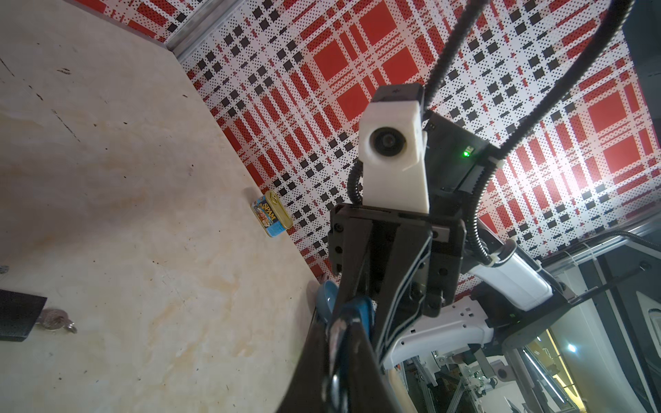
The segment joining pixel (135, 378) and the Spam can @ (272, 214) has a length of 0.356 m.
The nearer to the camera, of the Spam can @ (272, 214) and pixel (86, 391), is pixel (86, 391).
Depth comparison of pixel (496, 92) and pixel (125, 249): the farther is pixel (496, 92).
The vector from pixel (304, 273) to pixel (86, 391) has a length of 0.459 m.
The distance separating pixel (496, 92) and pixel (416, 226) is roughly 0.628 m.
